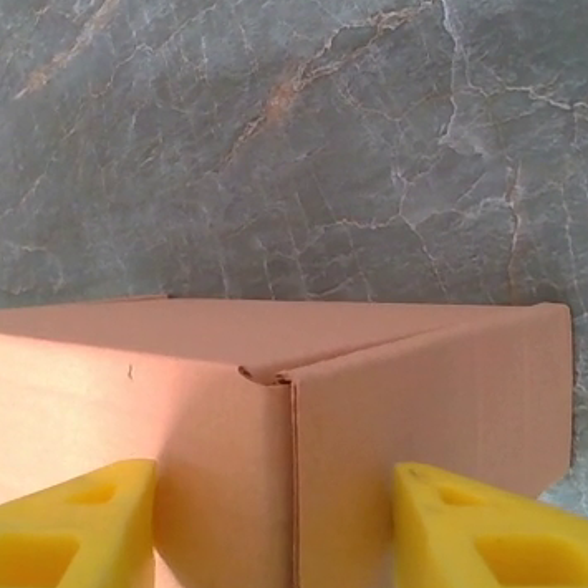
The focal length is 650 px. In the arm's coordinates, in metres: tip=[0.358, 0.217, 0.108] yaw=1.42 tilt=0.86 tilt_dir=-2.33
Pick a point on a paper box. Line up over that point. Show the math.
Paper box: at (158, 388)
Where the gripper would land: (280, 493)
Gap right in the image: about -0.013 m
Gap up in the image: about 0.015 m
Image right, in the arm's axes = (cos(yaw), sin(yaw)) = (cos(1.42), sin(1.42)) = (0.150, 0.989)
Image up, in the arm's axes = (-sin(yaw), cos(yaw)) = (-0.989, 0.150)
Move = gap right * image right + gap up * image up = -0.013 * (0.150, 0.989) + 0.015 * (-0.989, 0.150) = (-0.017, -0.011) m
Goal = tip + move = (0.358, 0.217) + (-0.017, -0.011) = (0.341, 0.206) m
Distance to move = sqrt((-0.017)^2 + (-0.011)^2) = 0.02025 m
Already lined up (within 0.02 m)? 0.02025 >= 0.02, so no
